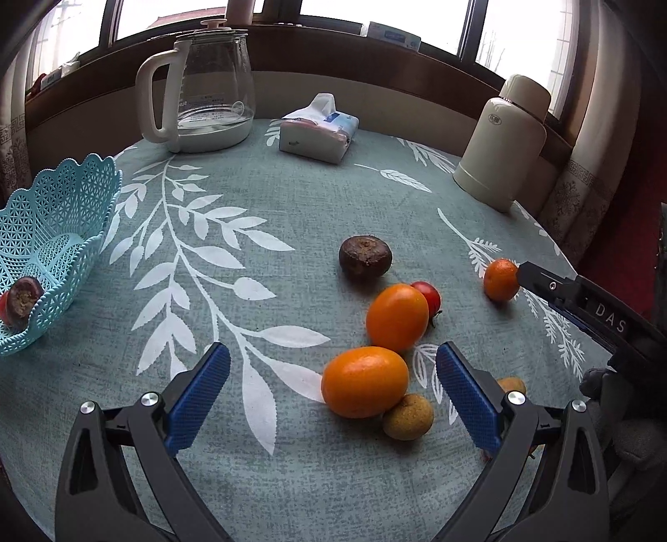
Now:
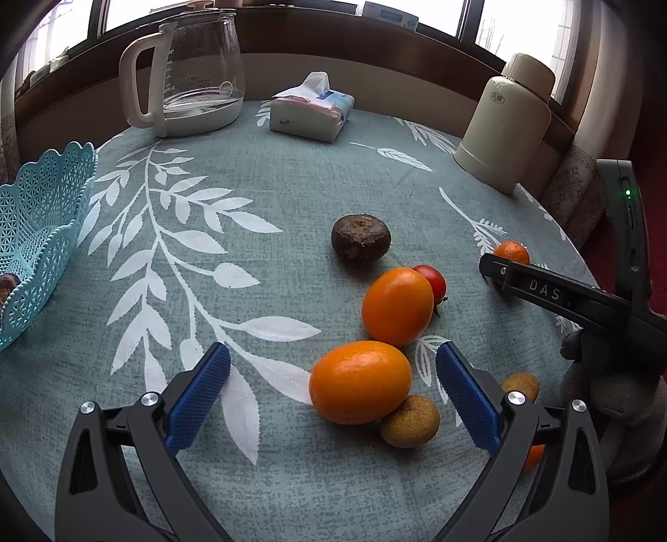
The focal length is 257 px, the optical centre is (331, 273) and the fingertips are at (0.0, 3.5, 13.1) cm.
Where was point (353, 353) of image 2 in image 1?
[359, 356]
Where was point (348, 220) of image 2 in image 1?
[354, 241]
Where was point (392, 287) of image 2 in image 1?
[392, 300]
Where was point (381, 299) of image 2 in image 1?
[382, 311]
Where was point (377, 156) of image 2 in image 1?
[380, 178]
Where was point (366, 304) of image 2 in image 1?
[369, 316]
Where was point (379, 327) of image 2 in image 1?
[381, 336]
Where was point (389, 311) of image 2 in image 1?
[390, 321]
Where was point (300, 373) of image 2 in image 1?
[312, 375]
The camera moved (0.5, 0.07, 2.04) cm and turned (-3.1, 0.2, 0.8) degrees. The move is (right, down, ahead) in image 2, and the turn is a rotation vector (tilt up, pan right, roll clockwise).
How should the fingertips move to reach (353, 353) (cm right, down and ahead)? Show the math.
In image 1: (359, 356)
Lens distortion: small
Without the rotation = (359, 356) rotated by (3.1, -0.2, -0.8) degrees = (359, 340)
Disparity in y = 340 − 353 = -13 px
Pixels from centre = 340 − 273 = 67 px
Depth = (focal length × move down − pixels from centre × move ahead) / disparity = (257 × 0.07 − 67 × 2.04) / (-13) = (17.99 − 136.68) / (-13) = -118.69 / (-13) = 9.1 cm
Right of the camera ≈ 0.8 cm
Down from the camera ≈ 3.0 cm
Offset = (right, down, depth) − fingertips = (0.8, 3.0, 9.1) − (0.0, 3.5, 13.1) = (0.8, -0.5, -4.0) cm
Between the fingers? maybe
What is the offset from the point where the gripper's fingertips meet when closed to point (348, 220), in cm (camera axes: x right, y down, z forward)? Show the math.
In image 1: (354, 241)
Lens distortion: small
Without the rotation = (354, 241) rotated by (3.1, -0.2, -0.8) degrees = (353, 226)
Disparity in y = 226 − 220 = 6 px, too small to triangulate
Depth by eye ≈ 17.1 cm
Right of the camera = (x − centre x) × depth / focal length = (348 − 331) × 17.1 / 257 = 1.1 cm
Down from the camera = (y − centre y) × depth / focal length = (220 − 273) × 17.1 / 257 = -3.5 cm
Offset = (right, down, depth) − fingertips = (1.1, -3.5, 17.1) − (0.0, 3.5, 13.1) = (1.1, -7.0, 4.0) cm
Between the fingers? no
